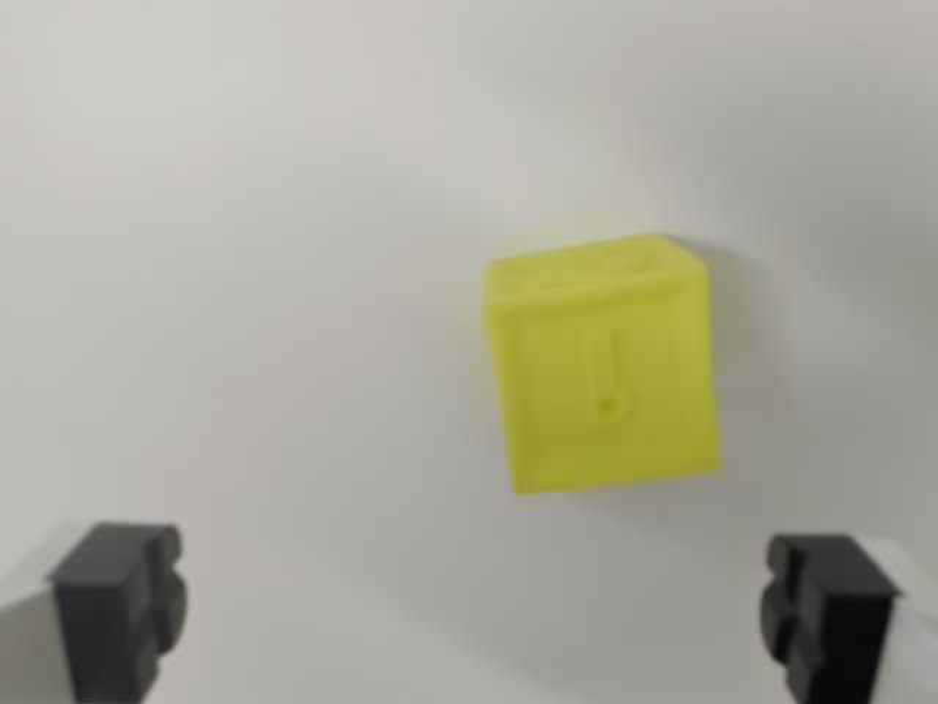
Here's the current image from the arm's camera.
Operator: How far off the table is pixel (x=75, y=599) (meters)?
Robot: It's 0.155 m up.
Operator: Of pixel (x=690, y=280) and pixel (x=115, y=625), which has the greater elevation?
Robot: It's pixel (x=115, y=625).
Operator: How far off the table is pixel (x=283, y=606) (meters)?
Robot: Its height is 0.000 m.
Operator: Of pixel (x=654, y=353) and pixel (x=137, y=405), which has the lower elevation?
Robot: It's pixel (x=137, y=405).
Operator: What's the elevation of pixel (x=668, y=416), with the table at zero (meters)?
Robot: It's 0.050 m up.
